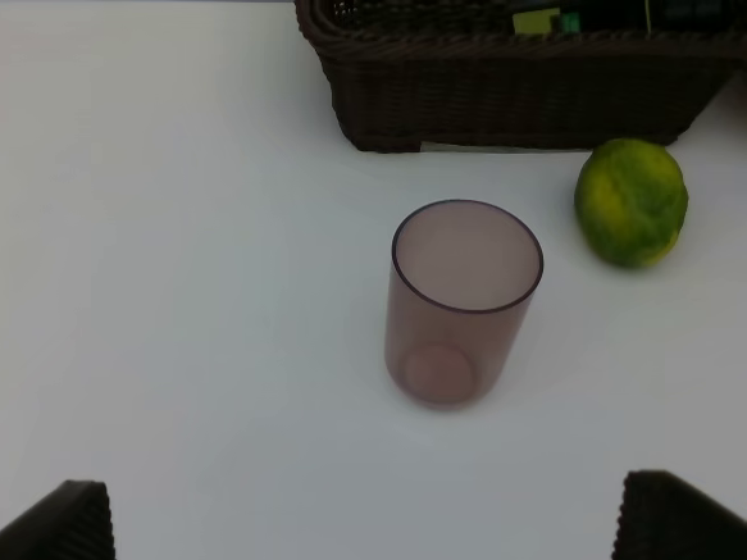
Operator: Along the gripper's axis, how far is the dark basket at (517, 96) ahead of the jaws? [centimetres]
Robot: 39.1 cm.
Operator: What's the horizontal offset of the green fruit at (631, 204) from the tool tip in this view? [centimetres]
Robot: Right 15.7 cm.
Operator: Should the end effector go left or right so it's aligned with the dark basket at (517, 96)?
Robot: Right.
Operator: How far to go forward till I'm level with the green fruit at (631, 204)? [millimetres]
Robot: 316 mm.
